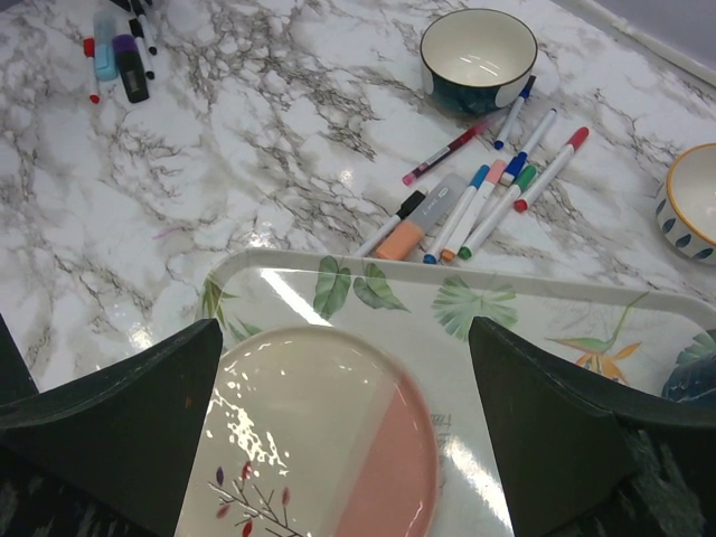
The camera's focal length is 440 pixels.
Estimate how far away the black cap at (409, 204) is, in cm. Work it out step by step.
Actual size ~ 3.3 cm
Edges: (398, 216), (422, 192)
Size in pixels = sqrt((422 - 398)**2 + (216 - 192)**2) = 34 px
Depth = focal length * actual size / size in pixels = 440 * 3.3 / 34 = 42.7 cm
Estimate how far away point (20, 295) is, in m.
0.419
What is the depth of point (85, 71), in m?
0.544
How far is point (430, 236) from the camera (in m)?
0.416
